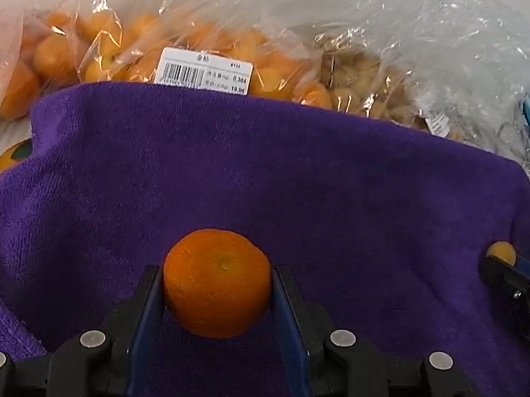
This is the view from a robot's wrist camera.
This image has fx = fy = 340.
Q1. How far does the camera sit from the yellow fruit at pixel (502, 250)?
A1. 158 mm or so.

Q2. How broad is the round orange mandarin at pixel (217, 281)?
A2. About 36 mm across.

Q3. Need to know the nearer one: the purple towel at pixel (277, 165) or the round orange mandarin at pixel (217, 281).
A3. Should be the round orange mandarin.

